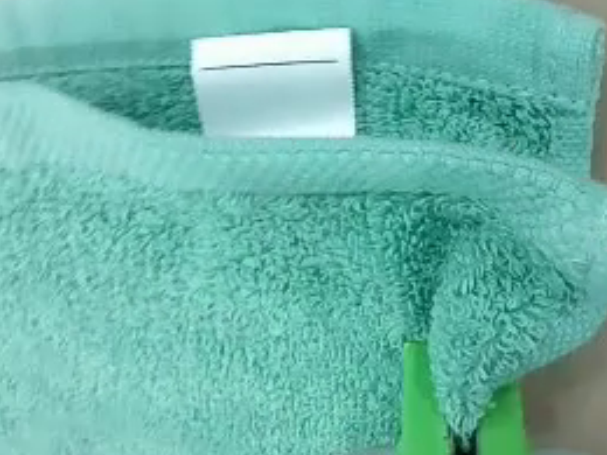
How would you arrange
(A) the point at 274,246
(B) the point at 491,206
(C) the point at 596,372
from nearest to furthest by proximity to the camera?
1. (B) the point at 491,206
2. (A) the point at 274,246
3. (C) the point at 596,372

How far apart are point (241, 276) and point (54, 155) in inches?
1.60

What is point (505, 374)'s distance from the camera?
0.127 metres

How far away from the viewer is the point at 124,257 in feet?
0.508

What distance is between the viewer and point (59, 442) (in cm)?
17.9

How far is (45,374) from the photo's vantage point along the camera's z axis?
0.173 metres

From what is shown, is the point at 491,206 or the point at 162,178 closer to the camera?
the point at 491,206

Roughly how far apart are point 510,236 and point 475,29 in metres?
0.034

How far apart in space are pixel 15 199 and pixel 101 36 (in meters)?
0.035

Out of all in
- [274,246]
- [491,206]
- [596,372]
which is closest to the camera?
[491,206]

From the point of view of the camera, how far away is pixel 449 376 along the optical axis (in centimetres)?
12.8

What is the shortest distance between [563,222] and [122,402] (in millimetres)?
97

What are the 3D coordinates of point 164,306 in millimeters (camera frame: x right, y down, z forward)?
(-26, 15, 157)

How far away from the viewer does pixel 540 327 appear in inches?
5.00

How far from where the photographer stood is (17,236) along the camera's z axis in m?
0.161

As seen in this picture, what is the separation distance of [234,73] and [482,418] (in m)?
0.070

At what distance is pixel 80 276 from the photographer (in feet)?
0.525

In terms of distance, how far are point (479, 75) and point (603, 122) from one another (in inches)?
1.17

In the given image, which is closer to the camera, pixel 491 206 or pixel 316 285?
pixel 491 206

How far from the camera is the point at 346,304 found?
0.474ft

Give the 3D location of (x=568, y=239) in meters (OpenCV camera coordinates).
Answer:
(0.039, 0.002, 0.121)

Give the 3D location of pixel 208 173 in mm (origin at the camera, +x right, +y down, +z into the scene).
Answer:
(-16, -9, 142)
